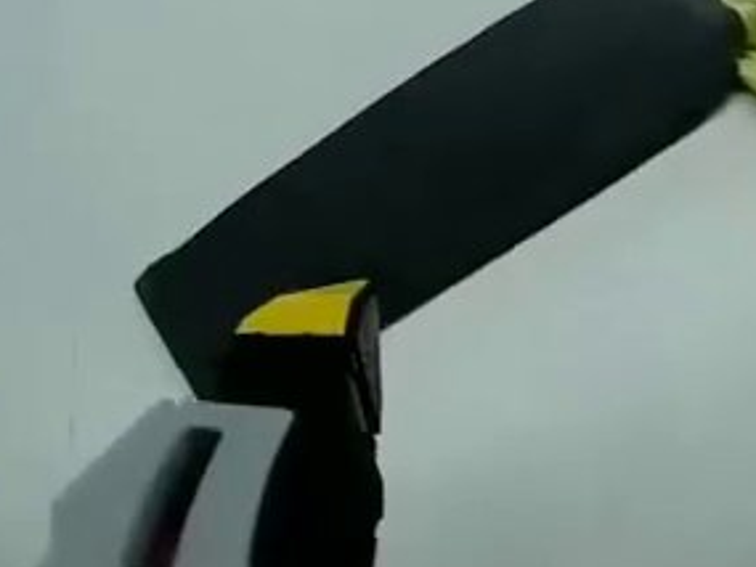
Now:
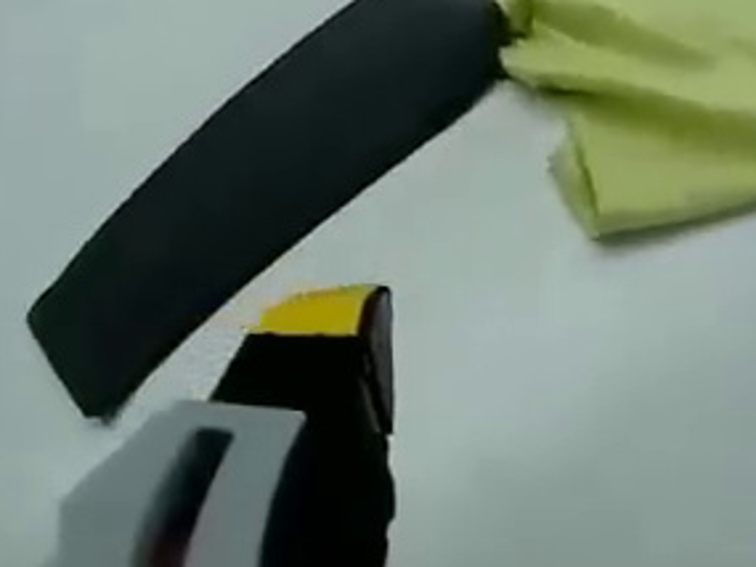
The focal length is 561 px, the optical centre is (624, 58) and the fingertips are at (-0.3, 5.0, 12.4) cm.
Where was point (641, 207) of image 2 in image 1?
out of view
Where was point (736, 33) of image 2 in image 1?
out of view
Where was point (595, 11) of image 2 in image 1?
out of view
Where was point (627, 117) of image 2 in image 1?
out of view
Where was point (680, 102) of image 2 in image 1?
out of view
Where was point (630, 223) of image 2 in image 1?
out of view
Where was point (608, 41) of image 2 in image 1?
out of view
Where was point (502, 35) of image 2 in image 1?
[740, 46]
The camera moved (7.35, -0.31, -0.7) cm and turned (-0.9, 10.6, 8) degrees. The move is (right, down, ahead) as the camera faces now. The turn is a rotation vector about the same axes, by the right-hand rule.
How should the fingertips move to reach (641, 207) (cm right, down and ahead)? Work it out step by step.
Same point in image 1: out of view, so can't triangulate
Depth ≈ 22.1 cm
Right of the camera = (x - centre x) · depth / focal length = (641 - 624) · 22.1 / 561 = 0.7 cm
Down from the camera = (y - centre y) · depth / focal length = (207 - 58) · 22.1 / 561 = 5.9 cm
Offset = (right, down, depth) - fingertips = (0.7, 5.9, 22.1) - (-0.3, 5.0, 12.4) = (1.0, 0.9, 9.7) cm
Would closing now pinch that exact spot? no
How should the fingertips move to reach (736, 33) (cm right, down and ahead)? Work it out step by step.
Same point in image 1: out of view, so can't triangulate
Depth ≈ 32.3 cm
Right of the camera = (x - centre x) · depth / focal length = (736 - 624) · 32.3 / 561 = 6.4 cm
Down from the camera = (y - centre y) · depth / focal length = (33 - 58) · 32.3 / 561 = -1.4 cm
Offset = (right, down, depth) - fingertips = (6.4, -1.4, 32.3) - (-0.3, 5.0, 12.4) = (6.7, -6.4, 19.9) cm
Would closing now pinch that exact spot? no
